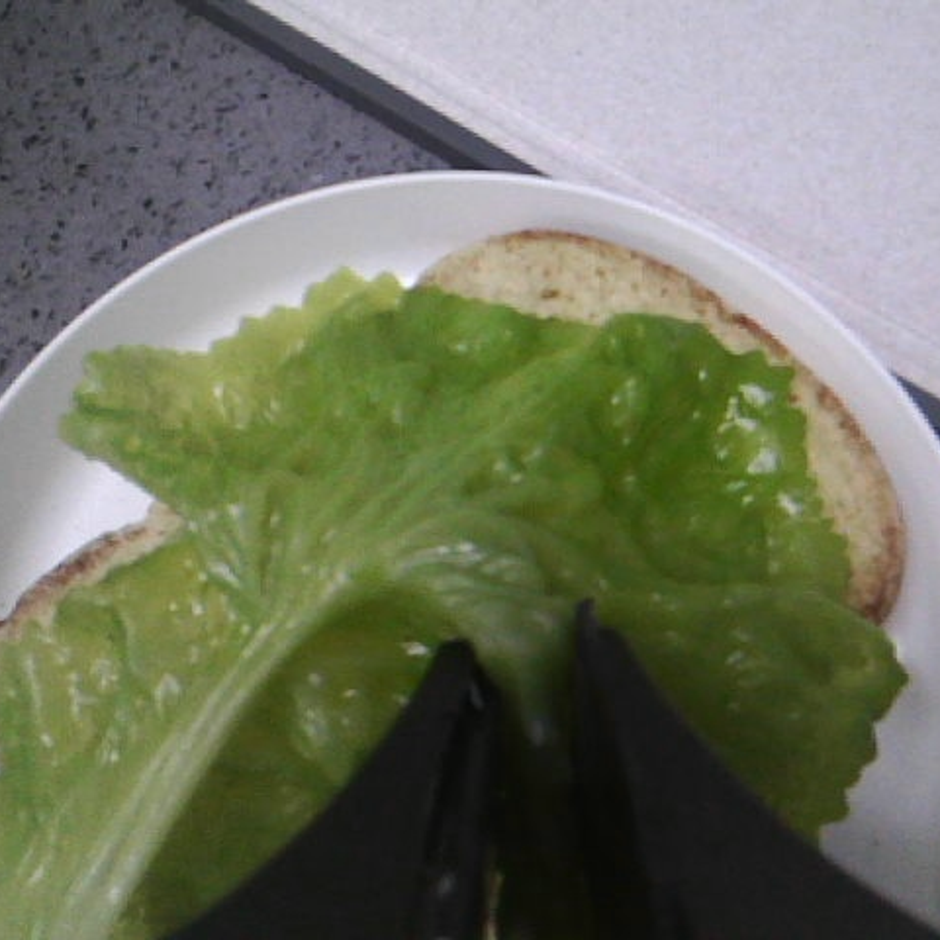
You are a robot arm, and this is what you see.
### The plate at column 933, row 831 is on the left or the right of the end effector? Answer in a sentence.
The plate at column 933, row 831 is positioned to the gripper's right.

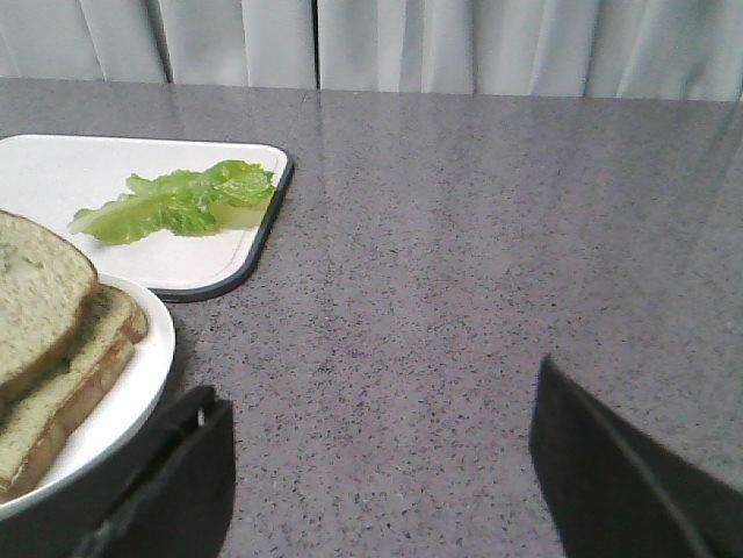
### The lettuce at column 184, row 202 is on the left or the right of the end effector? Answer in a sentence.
The lettuce at column 184, row 202 is positioned to the gripper's left.

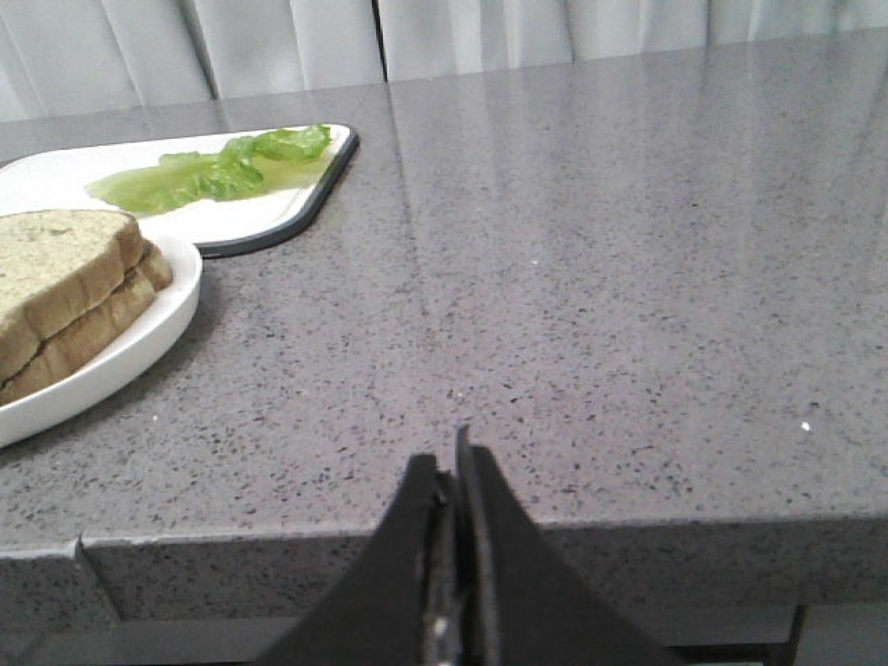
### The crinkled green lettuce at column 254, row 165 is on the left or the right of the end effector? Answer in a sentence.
The crinkled green lettuce at column 254, row 165 is positioned to the gripper's left.

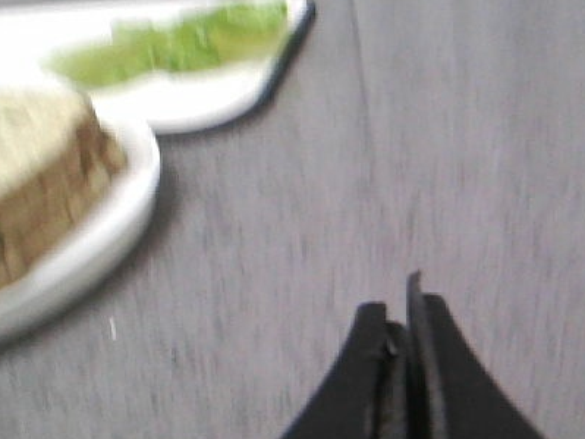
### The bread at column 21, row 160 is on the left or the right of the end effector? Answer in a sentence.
The bread at column 21, row 160 is positioned to the gripper's left.

